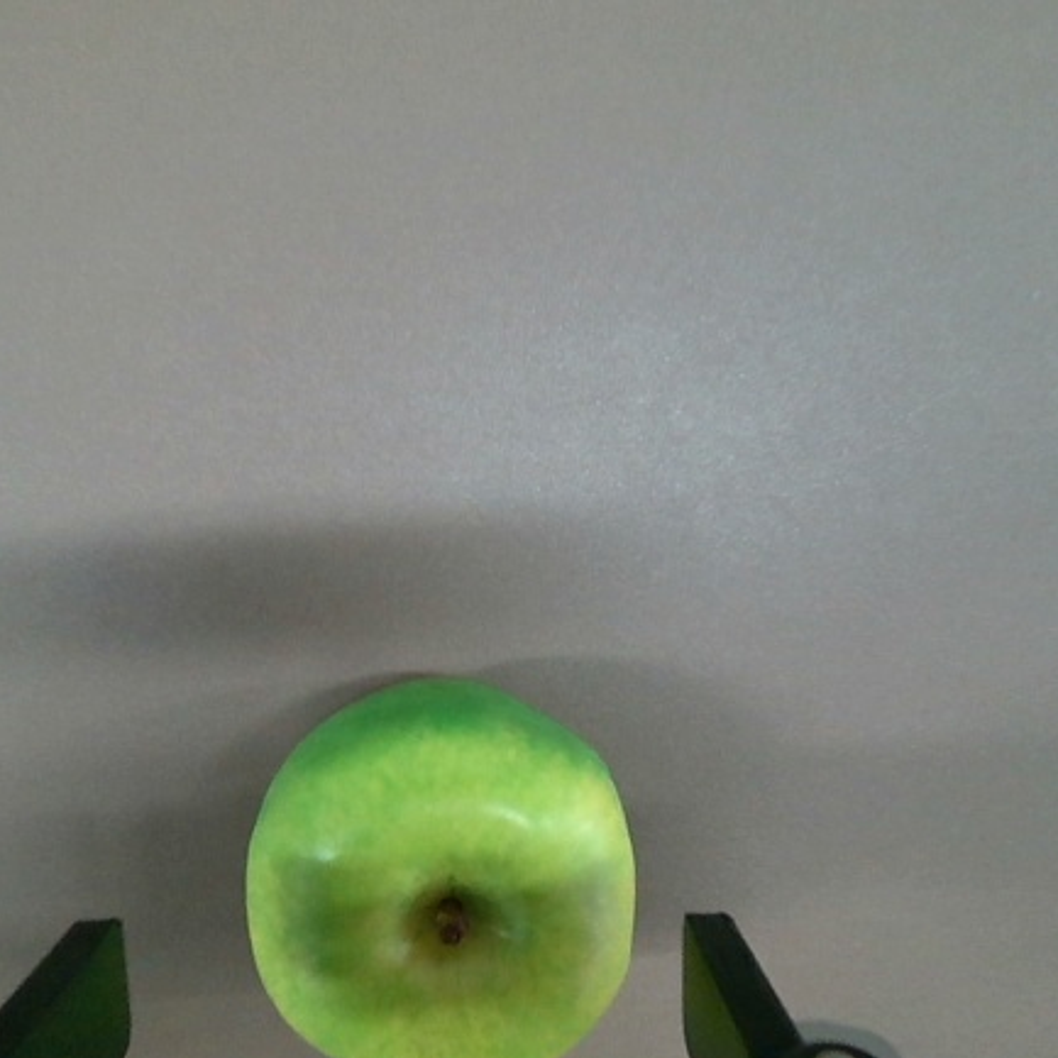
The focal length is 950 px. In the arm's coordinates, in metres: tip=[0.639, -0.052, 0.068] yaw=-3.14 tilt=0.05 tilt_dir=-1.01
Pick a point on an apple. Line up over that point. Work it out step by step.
Apple: at (441, 844)
Going straight down, the gripper lands at: (409, 913)
Offset right in the image ≈ 0.006 m
Offset up in the image ≈ 0.013 m
Image right, in the arm's axes = (cos(yaw), sin(yaw)) = (cos(-3.14), sin(-3.14)) = (-1.000, -0.002)
Image up, in the arm's axes = (-sin(yaw), cos(yaw)) = (0.002, -1.000)
Move = offset right * image right + offset up * image up = 0.006 * (-1.000, -0.002) + 0.013 * (0.002, -1.000) = (-0.006, -0.013) m
New position = tip + move = (0.639, -0.052) + (-0.006, -0.013) = (0.633, -0.065) m
Length of the move = sqrt((-0.006)^2 + (-0.013)^2) = 0.014 m
Lined up to begin with (within 0.02 m)? 0.014 < 0.02, so yes
